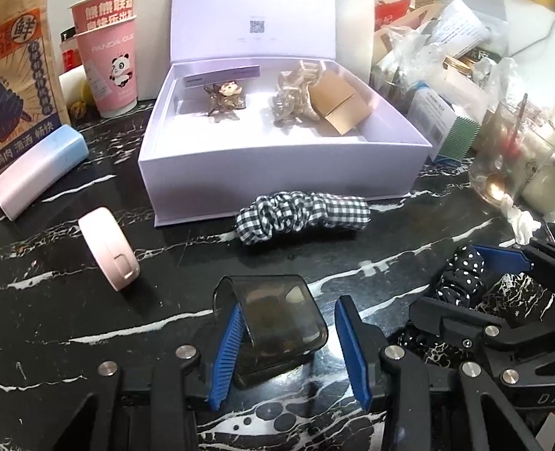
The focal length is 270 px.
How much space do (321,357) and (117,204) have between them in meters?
0.20

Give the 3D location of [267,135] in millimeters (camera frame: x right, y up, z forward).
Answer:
(-11, 94, 270)

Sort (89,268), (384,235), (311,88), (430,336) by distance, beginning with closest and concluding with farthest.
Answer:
(430,336), (89,268), (384,235), (311,88)

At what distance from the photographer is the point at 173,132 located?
0.26 metres

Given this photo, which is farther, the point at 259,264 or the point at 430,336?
the point at 259,264

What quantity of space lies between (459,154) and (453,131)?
37 millimetres

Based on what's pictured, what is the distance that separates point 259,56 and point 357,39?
0.474ft

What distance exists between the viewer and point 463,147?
0.841 ft

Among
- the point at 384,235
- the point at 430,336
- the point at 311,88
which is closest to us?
the point at 430,336

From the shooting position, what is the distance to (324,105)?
26.6cm

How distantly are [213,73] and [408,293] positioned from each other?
0.29 m

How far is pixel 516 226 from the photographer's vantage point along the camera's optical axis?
0.21 meters

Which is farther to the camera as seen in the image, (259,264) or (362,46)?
(362,46)

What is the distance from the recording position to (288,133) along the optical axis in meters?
0.28

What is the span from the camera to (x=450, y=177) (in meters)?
0.27

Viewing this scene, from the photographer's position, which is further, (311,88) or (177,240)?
(311,88)

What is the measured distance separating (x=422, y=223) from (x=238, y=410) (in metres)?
0.20

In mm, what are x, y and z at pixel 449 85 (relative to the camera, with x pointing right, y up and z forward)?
(227, 190, 267)

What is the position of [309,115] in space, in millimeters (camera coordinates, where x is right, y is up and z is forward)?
(36, 125, 284)

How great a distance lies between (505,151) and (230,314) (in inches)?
14.26

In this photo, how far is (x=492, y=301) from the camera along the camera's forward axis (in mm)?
164

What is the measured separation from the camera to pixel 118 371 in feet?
0.20

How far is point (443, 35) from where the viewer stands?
33.4 centimetres
